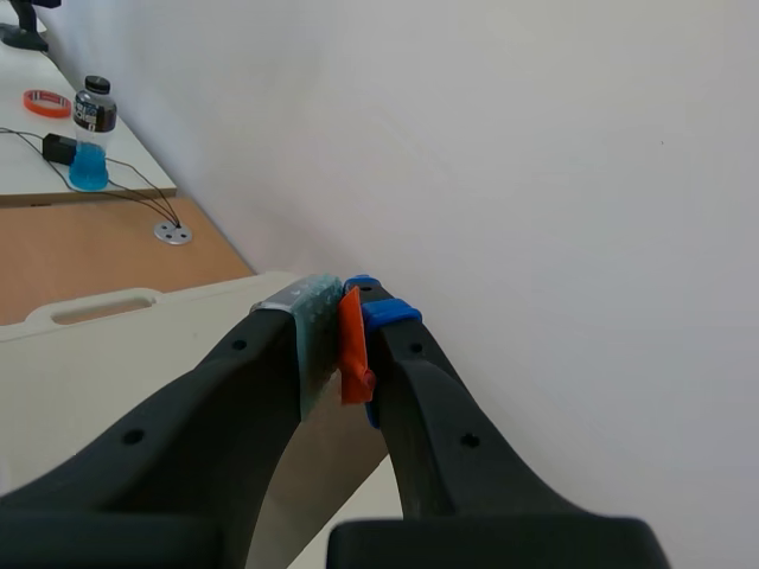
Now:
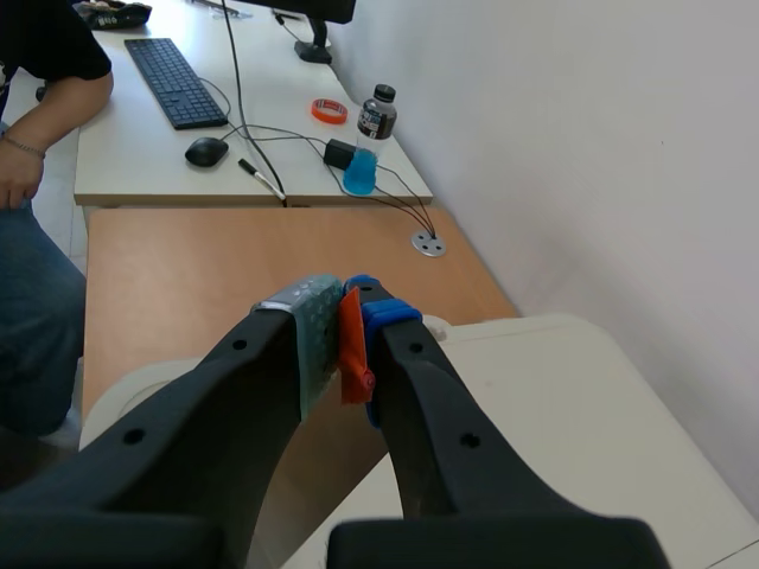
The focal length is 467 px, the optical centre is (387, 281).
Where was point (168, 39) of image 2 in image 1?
out of view
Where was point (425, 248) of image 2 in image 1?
[168, 237]
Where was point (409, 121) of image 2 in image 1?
[144, 114]
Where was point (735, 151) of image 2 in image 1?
[386, 131]
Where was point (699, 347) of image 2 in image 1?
[389, 286]
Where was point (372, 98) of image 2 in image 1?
[85, 90]
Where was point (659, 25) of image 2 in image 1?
[326, 31]
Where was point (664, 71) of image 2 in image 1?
[335, 69]
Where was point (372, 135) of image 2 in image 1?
[91, 128]
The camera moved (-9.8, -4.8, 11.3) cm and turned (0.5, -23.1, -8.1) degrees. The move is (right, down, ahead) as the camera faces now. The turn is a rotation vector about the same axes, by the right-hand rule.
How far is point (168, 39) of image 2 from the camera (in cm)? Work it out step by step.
Match in image 1: out of view, so can't triangulate
Depth by eye: about 117.3 cm
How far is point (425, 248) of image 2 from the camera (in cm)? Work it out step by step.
Match in image 1: (168, 237)
Lens distortion: small
Corrected for the turn = (168, 237) rotated by (-0.5, 23.1, 8.1) degrees = (377, 230)
Parallax in x = 377 - 425 = -48 px
Pixels from centre = 377 - 387 = -10 px
Depth = (focal length * move right - pixels from centre * move ahead) / parallax = (467 * (-9.8) - (-10) * 11.3) / (-48) = (-4576.6 - (-113)) / (-48) = -4463.6 / (-48) = 93.0 cm
